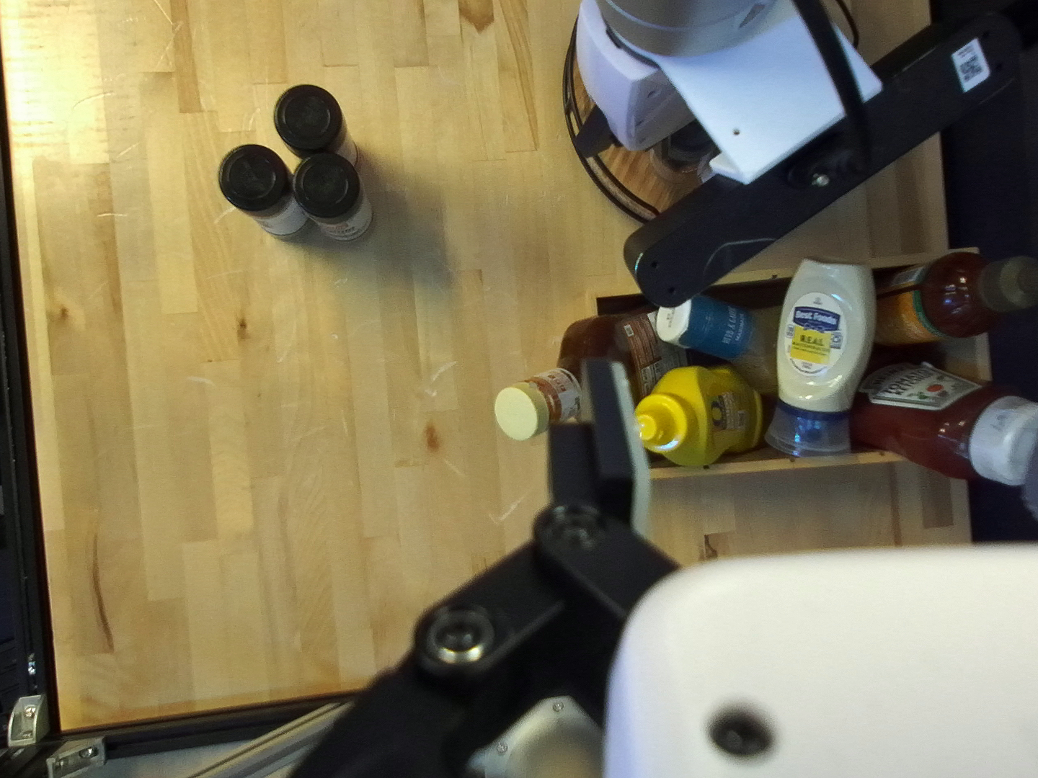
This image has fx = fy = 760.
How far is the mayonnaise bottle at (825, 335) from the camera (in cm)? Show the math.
Real size ≈ 13.5 cm
Edges: (810, 454), (835, 261)
Size in the image = √((835 - 810)² + (454 - 261)²) = 195 px
Distance = focal length × real size / size in the image = 760 × 13.5 / 195 = 52.6 cm
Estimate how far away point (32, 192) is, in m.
0.59
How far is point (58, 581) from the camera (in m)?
0.59
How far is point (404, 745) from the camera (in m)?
0.09
